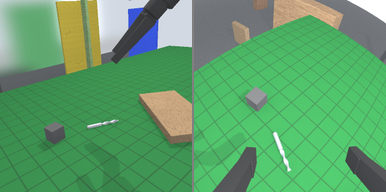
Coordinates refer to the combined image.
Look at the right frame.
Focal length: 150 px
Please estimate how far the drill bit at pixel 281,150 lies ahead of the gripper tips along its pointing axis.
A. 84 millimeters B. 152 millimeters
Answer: B.
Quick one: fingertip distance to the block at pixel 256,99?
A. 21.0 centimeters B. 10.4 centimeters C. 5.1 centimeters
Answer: A.
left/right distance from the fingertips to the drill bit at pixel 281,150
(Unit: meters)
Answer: Left 0.015 meters.
